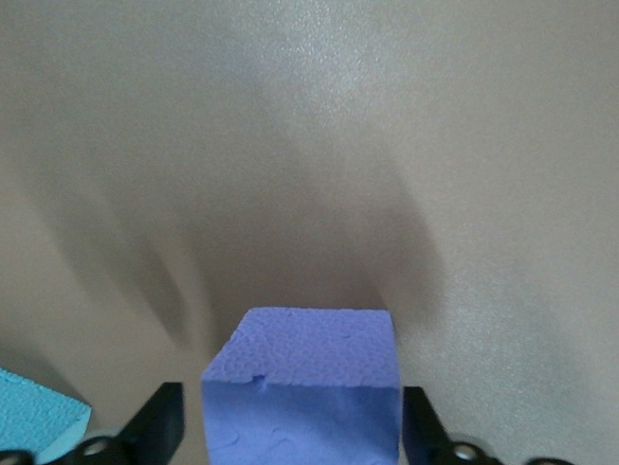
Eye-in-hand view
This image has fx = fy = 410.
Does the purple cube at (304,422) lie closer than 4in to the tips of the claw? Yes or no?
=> yes
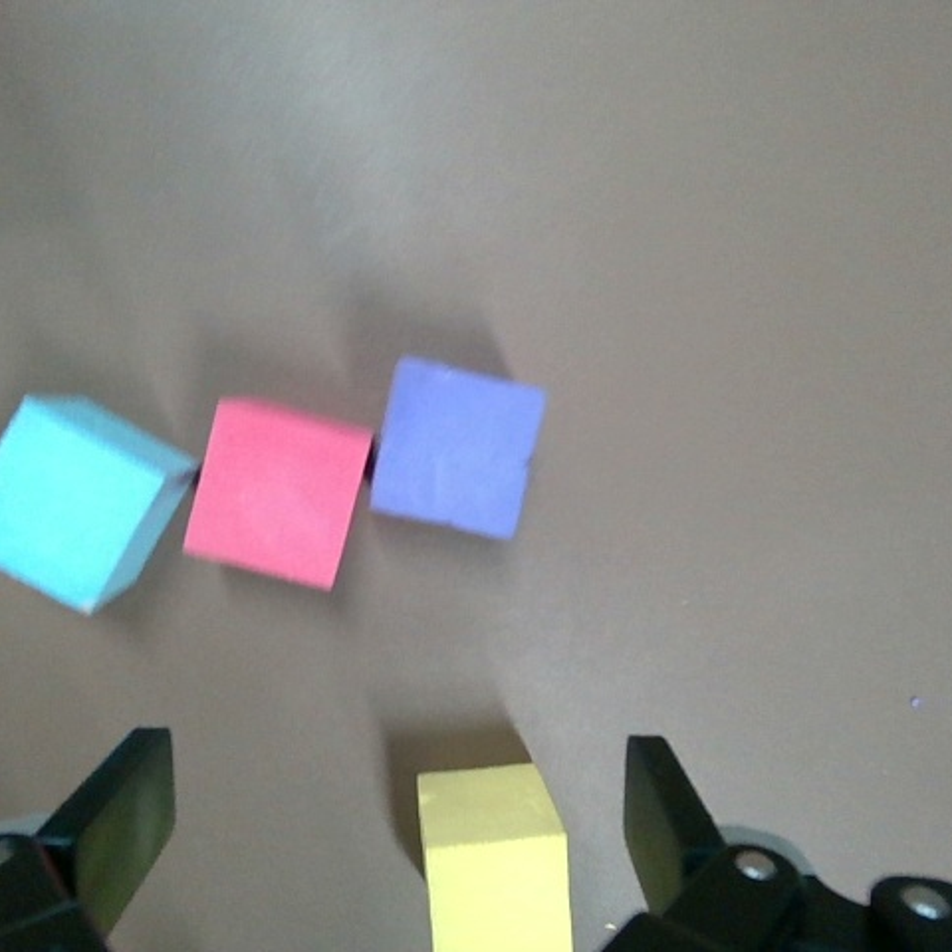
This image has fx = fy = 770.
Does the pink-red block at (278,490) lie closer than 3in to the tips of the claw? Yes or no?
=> no
